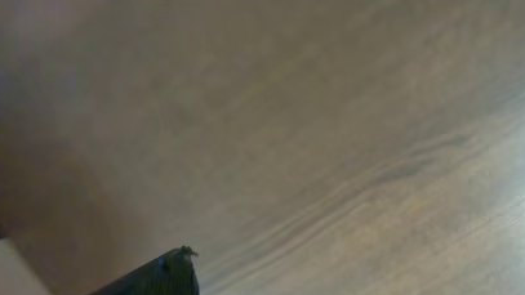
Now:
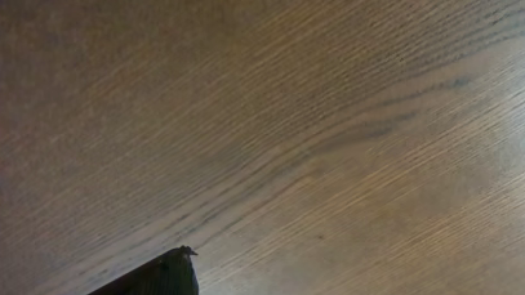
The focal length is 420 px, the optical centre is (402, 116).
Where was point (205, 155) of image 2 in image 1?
[302, 185]
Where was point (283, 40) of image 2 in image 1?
[354, 114]
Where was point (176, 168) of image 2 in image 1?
[283, 194]
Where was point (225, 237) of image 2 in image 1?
[308, 245]
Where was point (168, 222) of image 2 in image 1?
[273, 232]
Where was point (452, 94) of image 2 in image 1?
[457, 147]
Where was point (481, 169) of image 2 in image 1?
[479, 199]
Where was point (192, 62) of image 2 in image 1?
[301, 127]
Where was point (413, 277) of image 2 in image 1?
[435, 283]
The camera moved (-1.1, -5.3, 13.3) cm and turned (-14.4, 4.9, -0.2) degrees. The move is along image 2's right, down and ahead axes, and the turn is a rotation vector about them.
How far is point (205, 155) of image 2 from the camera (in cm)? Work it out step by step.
In image 1: (302, 185)
Lens distortion: small
Without the rotation = (302, 185) rotated by (14.4, -4.9, 0.2) degrees = (264, 79)
Parallax in y = 79 − 155 = -76 px
Pixels from centre = 79 − 116 = -37 px
Depth = (focal length × move down − pixels from centre × move ahead) ÷ parallax = (420 × (-5.3) − (-37) × 13.3) ÷ (-76) = (-2226 − (-492.1)) ÷ (-76) = -1733.9 ÷ (-76) = 22.8 cm
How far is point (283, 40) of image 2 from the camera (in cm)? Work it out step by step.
In image 1: (354, 114)
Lens distortion: small
Without the rotation = (354, 114) rotated by (14.4, -4.9, 0.2) degrees = (315, 5)
Parallax in y = 5 − 40 = -35 px
Pixels from centre = 5 − 116 = -111 px
Depth = (focal length × move down − pixels from centre × move ahead) ÷ parallax = (420 × (-5.3) − (-111) × 13.3) ÷ (-35) = (-2226 − (-1476.3)) ÷ (-35) = -749.7 ÷ (-35) = 21.4 cm
